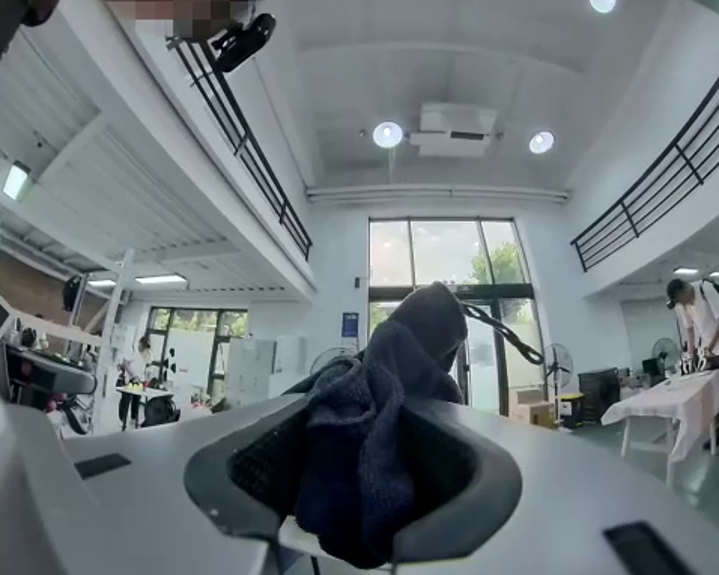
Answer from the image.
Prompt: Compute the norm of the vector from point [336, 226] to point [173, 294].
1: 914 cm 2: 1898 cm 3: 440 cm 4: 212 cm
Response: 3

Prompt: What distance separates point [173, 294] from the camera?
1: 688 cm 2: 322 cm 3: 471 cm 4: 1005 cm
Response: 3

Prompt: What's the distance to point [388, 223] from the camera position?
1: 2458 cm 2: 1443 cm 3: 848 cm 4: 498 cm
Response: 4

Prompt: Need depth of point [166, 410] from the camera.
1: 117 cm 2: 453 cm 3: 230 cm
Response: 1

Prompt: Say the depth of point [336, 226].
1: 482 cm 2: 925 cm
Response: 1

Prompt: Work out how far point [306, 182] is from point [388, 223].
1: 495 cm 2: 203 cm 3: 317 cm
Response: 2

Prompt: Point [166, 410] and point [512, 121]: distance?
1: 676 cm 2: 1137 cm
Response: 1

